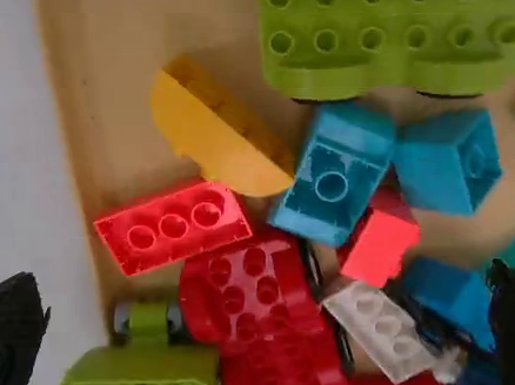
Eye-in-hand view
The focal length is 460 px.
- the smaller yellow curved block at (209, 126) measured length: 62 mm
